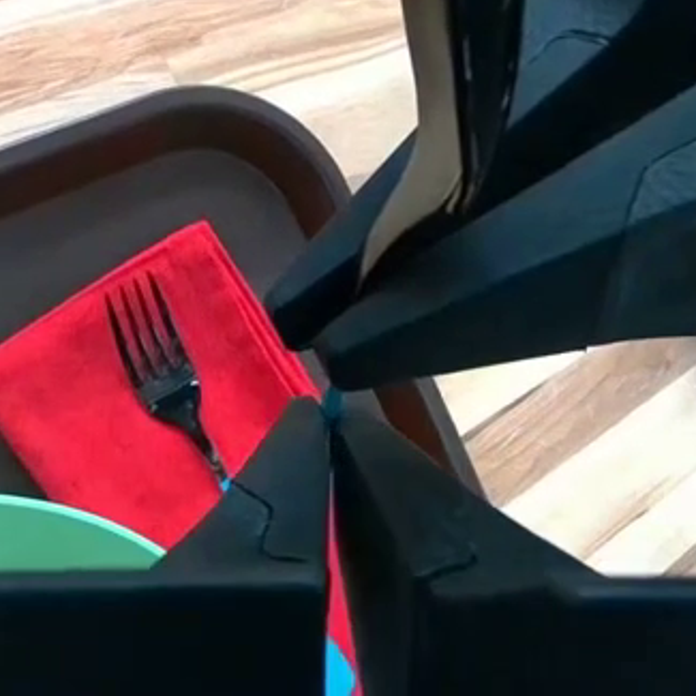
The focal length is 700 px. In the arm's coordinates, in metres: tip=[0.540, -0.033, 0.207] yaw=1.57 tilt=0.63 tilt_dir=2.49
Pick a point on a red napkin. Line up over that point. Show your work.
Red napkin: at (88, 407)
Going straight down, the gripper lands at: (113, 424)
Offset right in the image ≈ -0.010 m
Offset up in the image ≈ 0.007 m
Image right, in the arm's axes = (cos(yaw), sin(yaw)) = (cos(1.57), sin(1.57)) = (0.001, 1.000)
Image up, in the arm's axes = (-sin(yaw), cos(yaw)) = (-1.000, 0.001)
Move = offset right × image right + offset up × image up = -0.010 × (0.001, 1.000) + 0.007 × (-1.000, 0.001) = (-0.007, -0.010) m
New position = tip + move = (0.540, -0.033) + (-0.007, -0.010) = (0.533, -0.043) m
Length of the move = √((-0.007)² + (-0.010)²) = 0.012 m
Lined up already (within 0.02 m)? 0.012 < 0.02, so yes
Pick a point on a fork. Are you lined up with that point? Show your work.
Fork: at (157, 362)
Going straight down, the gripper lands at: (113, 424)
Offset right in the image ≈ 0.016 m
Offset up in the image ≈ 0.025 m
Image right, in the arm's axes = (cos(yaw), sin(yaw)) = (cos(1.57), sin(1.57)) = (0.001, 1.000)
Image up, in the arm's axes = (-sin(yaw), cos(yaw)) = (-1.000, 0.001)
Move = offset right × image right + offset up × image up = 0.016 × (0.001, 1.000) + 0.025 × (-1.000, 0.001) = (-0.025, 0.016) m
New position = tip + move = (0.540, -0.033) + (-0.025, 0.016) = (0.515, -0.017) m
Length of the move = √((-0.025)² + 0.016²) = 0.030 m
Lined up (within 0.02 m)? 0.030 ≥ 0.02, so no
